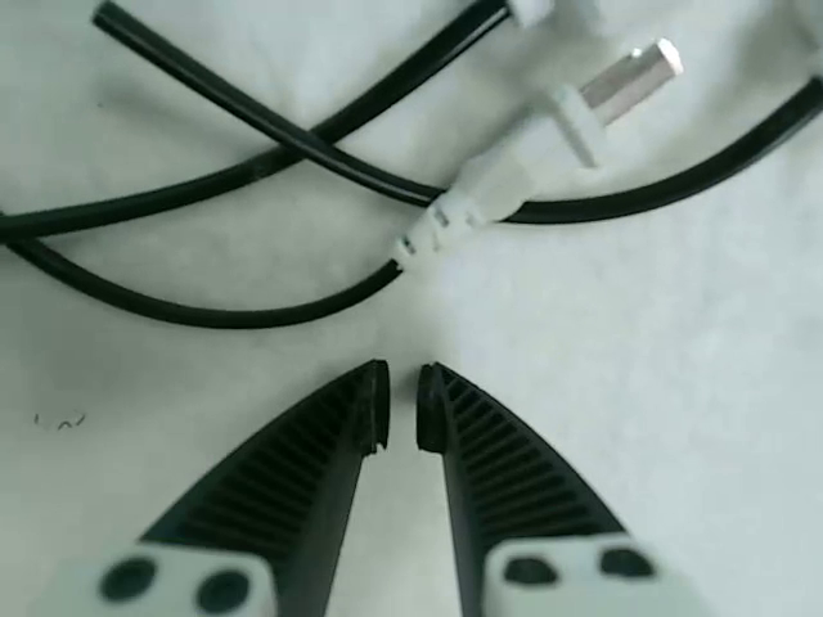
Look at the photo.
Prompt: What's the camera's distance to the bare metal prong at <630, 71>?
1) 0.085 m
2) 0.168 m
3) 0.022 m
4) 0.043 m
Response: 1) 0.085 m

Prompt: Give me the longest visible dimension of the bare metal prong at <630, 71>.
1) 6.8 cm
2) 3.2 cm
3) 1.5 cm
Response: 3) 1.5 cm

